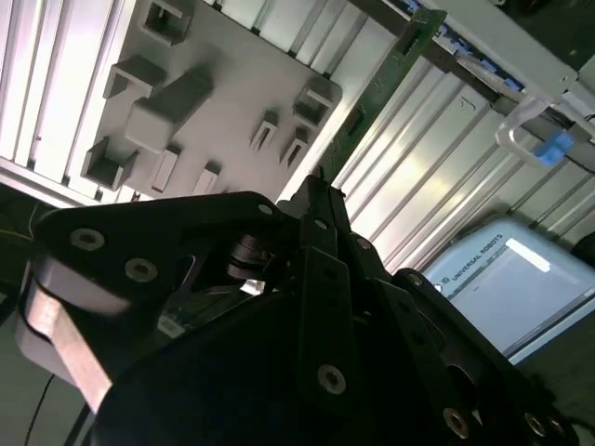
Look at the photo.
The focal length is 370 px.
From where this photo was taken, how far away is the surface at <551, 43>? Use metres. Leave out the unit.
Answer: 0.233
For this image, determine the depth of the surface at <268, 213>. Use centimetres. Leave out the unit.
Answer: 11.6
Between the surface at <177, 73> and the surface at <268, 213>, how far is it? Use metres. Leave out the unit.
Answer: 0.303
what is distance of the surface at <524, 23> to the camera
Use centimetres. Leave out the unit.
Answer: 26.8
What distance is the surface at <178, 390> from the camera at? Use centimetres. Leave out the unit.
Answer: 5.9
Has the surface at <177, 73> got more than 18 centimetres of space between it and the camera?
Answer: yes
